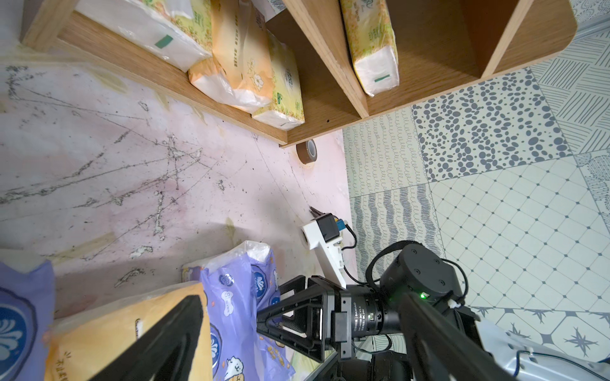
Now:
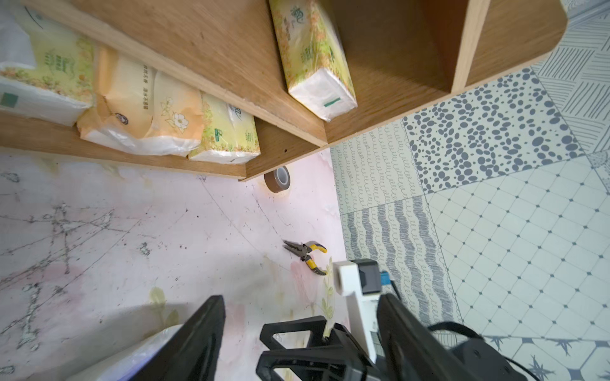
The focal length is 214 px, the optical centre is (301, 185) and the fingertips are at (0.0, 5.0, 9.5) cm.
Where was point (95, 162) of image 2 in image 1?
[192, 106]
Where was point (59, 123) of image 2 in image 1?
[178, 68]
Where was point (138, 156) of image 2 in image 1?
[222, 106]
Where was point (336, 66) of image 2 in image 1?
[393, 46]
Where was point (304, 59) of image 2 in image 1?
[371, 37]
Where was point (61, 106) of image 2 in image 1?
[192, 52]
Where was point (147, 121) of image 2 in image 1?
[238, 76]
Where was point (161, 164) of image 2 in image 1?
[234, 117]
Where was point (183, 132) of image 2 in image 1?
[260, 90]
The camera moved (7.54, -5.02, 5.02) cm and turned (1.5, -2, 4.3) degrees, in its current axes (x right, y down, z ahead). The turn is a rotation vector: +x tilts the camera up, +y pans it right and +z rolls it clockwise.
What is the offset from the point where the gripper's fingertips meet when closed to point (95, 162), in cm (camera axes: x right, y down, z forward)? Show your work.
Match in image 1: (192, 106)
Lens distortion: small
Corrected for the turn = (192, 106) rotated by (-1.5, 2, -4.3) degrees = (197, 121)
Disparity in x = 197 - 95 = 102 px
Pixels from centre = 197 - 301 = -104 px
Depth = (focal length · move right - pixels from centre · move ahead) / disparity = (214 · 7.54 - (-104) · 5.02) / 102 = (1613.56 - (-522.08)) / 102 = 2135.64 / 102 = 20.9 cm
Right of the camera = (x - centre x) · depth / focal length = (95 - 301) · 20.9 / 214 = -20.1 cm
Down from the camera = (y - centre y) · depth / focal length = (162 - 185) · 20.9 / 214 = -2.2 cm
Offset = (right, down, depth) - fingertips = (-20.1, -2.2, 20.9) - (0.0, 5.0, 9.5) = (-20.1, -7.2, 11.4) cm
Between the fingers? no
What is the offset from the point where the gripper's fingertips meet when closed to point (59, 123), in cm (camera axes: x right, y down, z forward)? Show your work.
Match in image 1: (178, 68)
Lens distortion: small
Corrected for the turn = (178, 68) rotated by (-1.5, 2, -4.3) degrees = (181, 86)
Disparity in x = 181 - 59 = 122 px
Pixels from centre = 181 - 301 = -120 px
Depth = (focal length · move right - pixels from centre · move ahead) / disparity = (214 · 7.54 - (-120) · 5.02) / 122 = (1613.56 - (-602.4)) / 122 = 2215.96 / 122 = 18.2 cm
Right of the camera ≈ -20.6 cm
Down from the camera ≈ -4.9 cm
Offset = (right, down, depth) - fingertips = (-20.6, -4.9, 18.2) - (0.0, 5.0, 9.5) = (-20.6, -9.9, 8.7) cm
Between the fingers? no
